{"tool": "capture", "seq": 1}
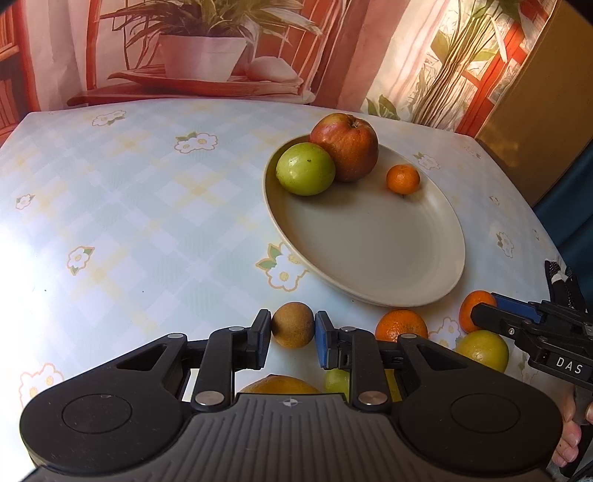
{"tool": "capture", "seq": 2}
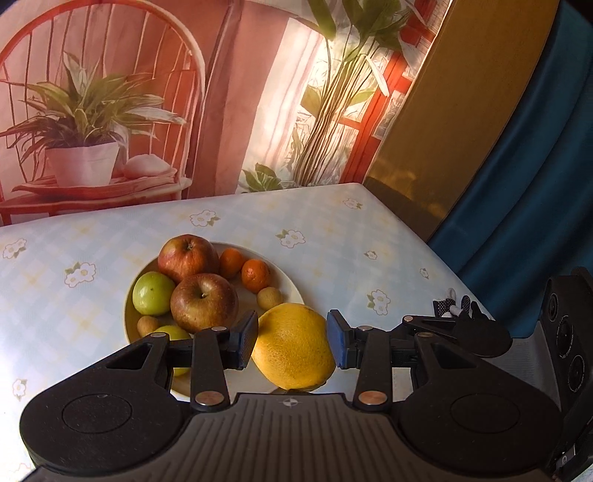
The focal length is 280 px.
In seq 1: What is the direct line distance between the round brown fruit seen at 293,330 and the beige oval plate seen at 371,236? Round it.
approximately 13cm
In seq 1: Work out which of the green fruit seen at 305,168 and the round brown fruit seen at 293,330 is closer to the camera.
the round brown fruit
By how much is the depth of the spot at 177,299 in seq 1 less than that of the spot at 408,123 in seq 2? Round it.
48cm
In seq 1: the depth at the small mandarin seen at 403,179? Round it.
approximately 26cm
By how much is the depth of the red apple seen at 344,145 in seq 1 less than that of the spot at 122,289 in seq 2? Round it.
5cm
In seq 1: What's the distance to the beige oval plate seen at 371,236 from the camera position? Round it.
approximately 24cm
